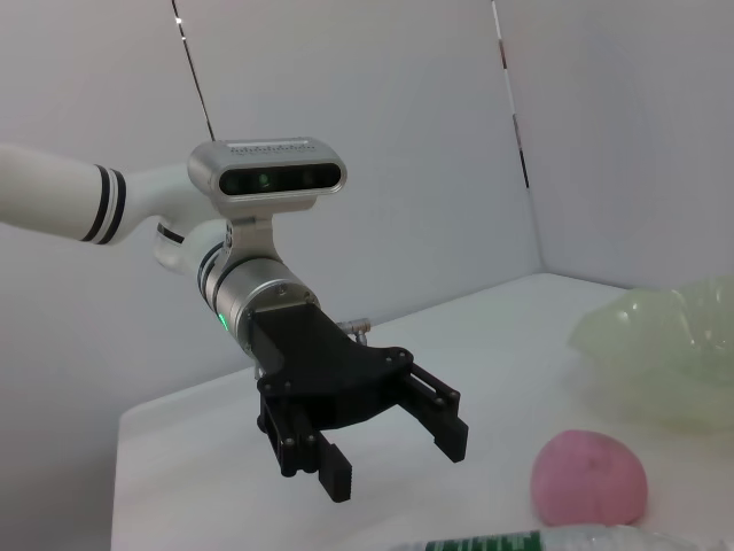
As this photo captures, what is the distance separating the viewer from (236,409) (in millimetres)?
755

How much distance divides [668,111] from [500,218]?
1.034 ft

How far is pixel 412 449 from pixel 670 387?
0.201m

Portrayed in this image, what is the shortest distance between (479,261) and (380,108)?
25.7 cm

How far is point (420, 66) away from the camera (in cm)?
91.1

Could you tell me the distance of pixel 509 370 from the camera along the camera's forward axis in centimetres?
68.2

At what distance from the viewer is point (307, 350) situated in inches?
14.93

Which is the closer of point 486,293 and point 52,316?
point 52,316

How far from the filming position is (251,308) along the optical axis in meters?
0.427

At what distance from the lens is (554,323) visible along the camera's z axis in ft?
2.590

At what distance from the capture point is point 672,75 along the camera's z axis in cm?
68.7

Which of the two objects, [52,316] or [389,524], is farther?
[52,316]

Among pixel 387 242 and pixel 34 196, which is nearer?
pixel 34 196

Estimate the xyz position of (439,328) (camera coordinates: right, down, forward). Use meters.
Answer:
(0.081, 0.065, 0.866)

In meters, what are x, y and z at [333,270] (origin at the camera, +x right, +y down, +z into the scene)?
(-0.056, -0.009, 0.932)

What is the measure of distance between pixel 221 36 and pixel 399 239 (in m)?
0.340

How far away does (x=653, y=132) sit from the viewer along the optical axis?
2.404ft

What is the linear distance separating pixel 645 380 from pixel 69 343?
0.634 metres

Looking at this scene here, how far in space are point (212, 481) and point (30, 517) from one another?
390 mm

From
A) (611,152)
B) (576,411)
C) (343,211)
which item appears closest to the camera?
(576,411)

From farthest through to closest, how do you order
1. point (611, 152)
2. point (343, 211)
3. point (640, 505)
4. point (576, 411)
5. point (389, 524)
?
point (343, 211) → point (611, 152) → point (576, 411) → point (389, 524) → point (640, 505)

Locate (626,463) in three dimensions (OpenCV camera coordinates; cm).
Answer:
(14.8, 10.9, 41.2)

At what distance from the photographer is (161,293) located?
2.803ft
